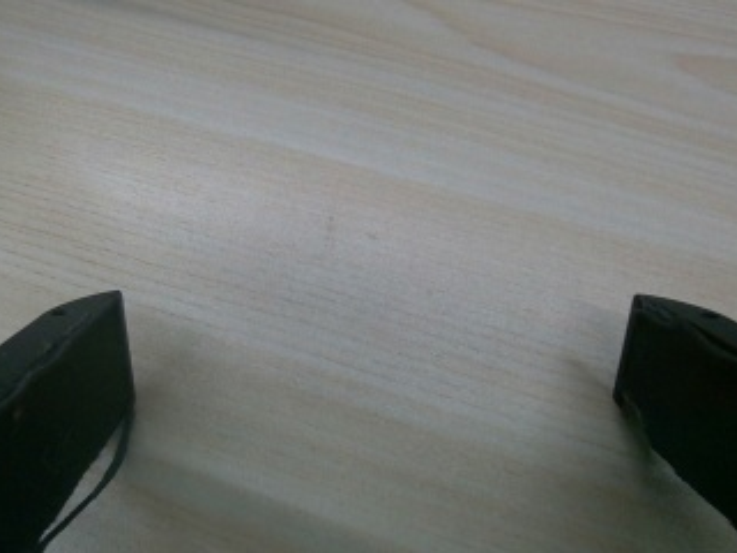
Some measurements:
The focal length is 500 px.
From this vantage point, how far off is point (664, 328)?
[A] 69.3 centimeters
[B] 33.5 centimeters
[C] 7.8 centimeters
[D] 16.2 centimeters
[C] 7.8 centimeters
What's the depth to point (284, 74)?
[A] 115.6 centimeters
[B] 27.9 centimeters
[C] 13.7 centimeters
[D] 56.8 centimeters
[C] 13.7 centimeters
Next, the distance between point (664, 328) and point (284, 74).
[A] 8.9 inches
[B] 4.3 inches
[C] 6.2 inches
[B] 4.3 inches
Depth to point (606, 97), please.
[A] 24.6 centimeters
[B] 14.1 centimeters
[B] 14.1 centimeters
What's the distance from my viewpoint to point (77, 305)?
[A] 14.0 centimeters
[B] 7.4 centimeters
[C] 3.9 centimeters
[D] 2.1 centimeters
[B] 7.4 centimeters
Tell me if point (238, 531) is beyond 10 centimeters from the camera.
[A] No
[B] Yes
[A] No
